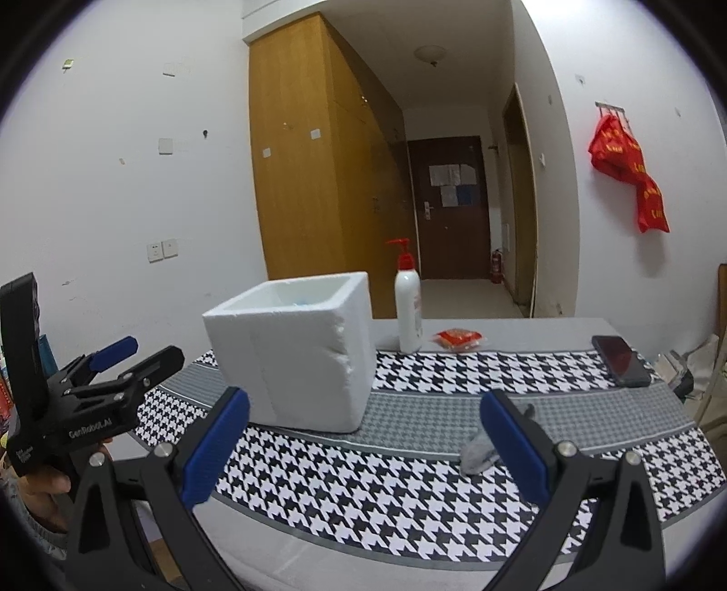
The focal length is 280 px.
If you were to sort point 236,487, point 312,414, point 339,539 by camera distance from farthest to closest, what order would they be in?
point 312,414, point 236,487, point 339,539

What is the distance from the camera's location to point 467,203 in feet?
11.32

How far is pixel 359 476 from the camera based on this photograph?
0.25m

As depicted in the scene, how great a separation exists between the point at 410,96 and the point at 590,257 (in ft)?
10.20

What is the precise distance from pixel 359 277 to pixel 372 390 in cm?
16.6

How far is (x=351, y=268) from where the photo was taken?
1.66 meters

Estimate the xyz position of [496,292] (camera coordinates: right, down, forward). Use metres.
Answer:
(1.610, -0.207, 3.104)

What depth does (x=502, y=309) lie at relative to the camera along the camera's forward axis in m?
2.60

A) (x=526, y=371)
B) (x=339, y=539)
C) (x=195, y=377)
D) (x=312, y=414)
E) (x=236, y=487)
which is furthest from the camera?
(x=195, y=377)

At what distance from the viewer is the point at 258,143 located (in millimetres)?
1487

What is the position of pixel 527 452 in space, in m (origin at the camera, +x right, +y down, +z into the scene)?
(0.050, 0.044, 0.066)

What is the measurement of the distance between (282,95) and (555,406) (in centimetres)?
196.2

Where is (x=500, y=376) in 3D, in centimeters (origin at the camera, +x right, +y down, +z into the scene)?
(20.6, 10.1, 37.7)

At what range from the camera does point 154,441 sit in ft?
0.96

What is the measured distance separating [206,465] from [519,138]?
118.91 inches

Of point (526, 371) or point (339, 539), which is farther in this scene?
point (526, 371)

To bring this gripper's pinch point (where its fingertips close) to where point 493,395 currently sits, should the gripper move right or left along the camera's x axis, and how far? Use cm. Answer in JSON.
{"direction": "right", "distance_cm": 5.0}

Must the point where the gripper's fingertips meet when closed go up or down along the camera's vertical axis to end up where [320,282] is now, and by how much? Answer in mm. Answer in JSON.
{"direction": "up", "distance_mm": 78}

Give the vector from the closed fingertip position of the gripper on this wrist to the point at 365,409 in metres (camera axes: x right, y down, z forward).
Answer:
(0.001, 0.098, 0.230)

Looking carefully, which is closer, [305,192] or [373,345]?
[373,345]

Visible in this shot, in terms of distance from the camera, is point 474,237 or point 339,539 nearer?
point 339,539

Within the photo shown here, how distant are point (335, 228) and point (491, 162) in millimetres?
2916

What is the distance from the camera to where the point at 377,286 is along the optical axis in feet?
7.01

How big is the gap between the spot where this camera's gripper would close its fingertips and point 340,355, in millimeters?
155

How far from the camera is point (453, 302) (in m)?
2.97

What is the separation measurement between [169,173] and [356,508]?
149.0cm

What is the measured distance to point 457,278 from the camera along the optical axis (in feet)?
12.64
